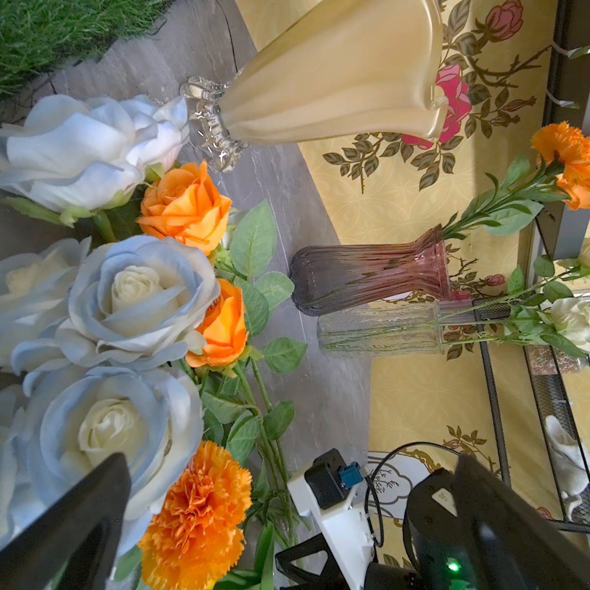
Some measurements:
Projected onto the approach axis, the distance from the fingertips to the marigold located at x=192, y=539 comes to 50 millimeters.
You point straight at the marigold located at x=192, y=539 after moving 56 millimeters to the left and 128 millimeters down.
